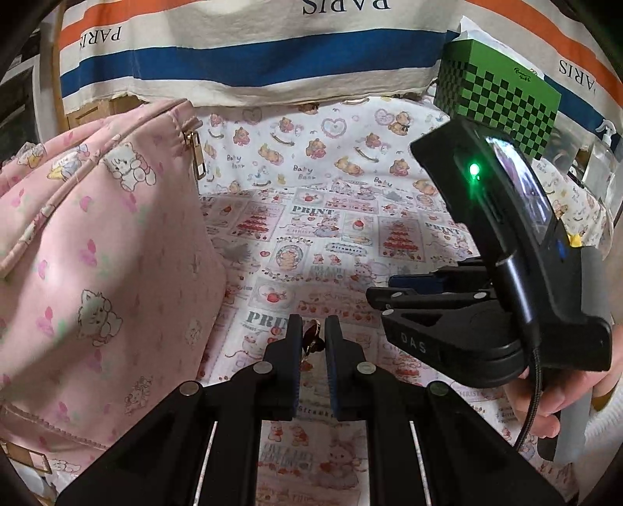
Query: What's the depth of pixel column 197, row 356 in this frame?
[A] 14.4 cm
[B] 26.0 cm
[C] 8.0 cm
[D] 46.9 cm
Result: [A]
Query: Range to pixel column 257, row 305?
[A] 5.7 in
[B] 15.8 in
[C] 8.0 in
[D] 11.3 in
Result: [C]
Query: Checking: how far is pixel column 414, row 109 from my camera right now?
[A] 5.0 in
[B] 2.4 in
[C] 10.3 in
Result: [C]
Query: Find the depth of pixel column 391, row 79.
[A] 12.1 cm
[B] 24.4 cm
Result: [B]
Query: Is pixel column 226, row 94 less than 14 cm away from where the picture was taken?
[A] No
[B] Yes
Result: [A]
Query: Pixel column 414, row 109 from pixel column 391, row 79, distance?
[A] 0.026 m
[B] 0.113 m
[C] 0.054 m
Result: [C]
